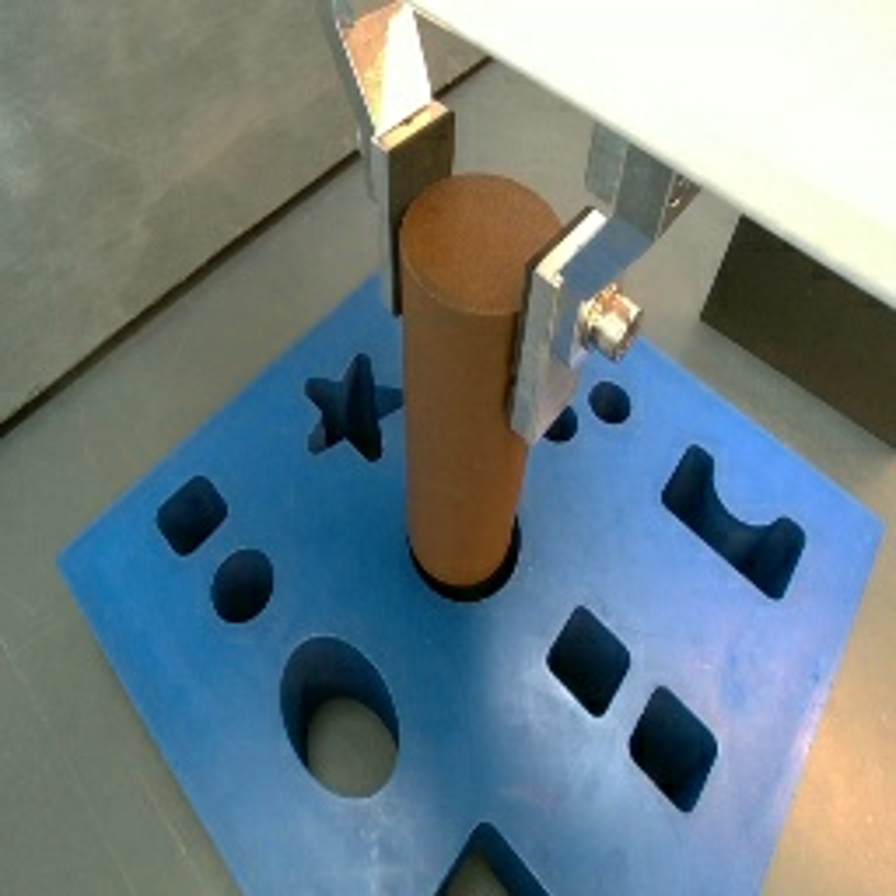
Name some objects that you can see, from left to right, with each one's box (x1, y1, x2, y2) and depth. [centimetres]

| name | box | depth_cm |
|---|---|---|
| blue board with holes | [60, 284, 882, 896] | 18.2 |
| dark rectangular block | [704, 217, 896, 448] | 30.8 |

